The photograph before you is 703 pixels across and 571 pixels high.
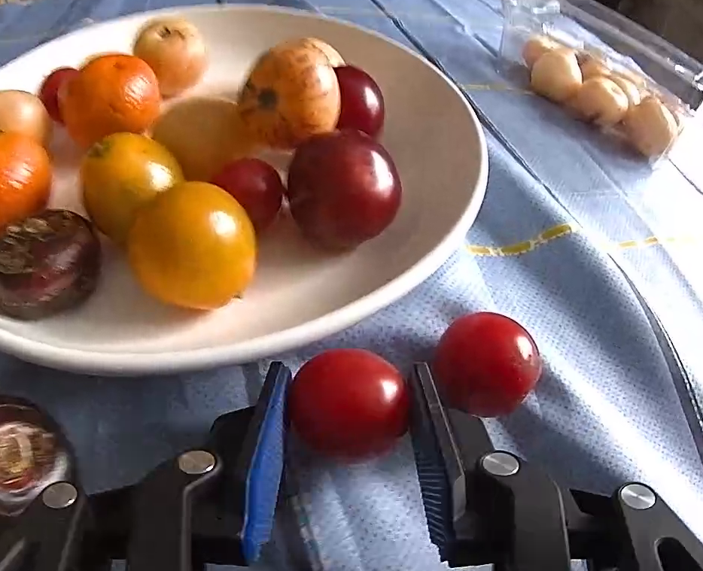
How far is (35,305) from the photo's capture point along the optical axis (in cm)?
11.7

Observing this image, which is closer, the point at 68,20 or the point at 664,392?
the point at 664,392

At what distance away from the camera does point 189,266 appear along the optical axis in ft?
0.408

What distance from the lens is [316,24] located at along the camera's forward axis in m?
0.254

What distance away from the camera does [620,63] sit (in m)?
0.285

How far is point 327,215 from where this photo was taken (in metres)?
0.151

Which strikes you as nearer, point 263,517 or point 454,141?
point 263,517

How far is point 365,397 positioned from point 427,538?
49 mm

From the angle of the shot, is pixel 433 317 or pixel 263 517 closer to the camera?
pixel 263 517

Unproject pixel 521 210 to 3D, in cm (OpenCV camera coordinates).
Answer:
(8.1, -3.5, 20.6)

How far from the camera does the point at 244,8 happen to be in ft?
0.837

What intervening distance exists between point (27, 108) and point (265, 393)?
16.0cm

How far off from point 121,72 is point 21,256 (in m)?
0.098

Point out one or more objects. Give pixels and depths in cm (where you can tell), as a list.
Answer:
- red fruit (348,403): 10.9 cm
- white bowl (424,229)

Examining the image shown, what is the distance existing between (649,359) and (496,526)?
0.140 metres

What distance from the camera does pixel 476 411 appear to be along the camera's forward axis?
0.128 m

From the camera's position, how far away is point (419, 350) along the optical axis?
0.515 feet

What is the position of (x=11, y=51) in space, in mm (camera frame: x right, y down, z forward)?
(-300, -200, 285)
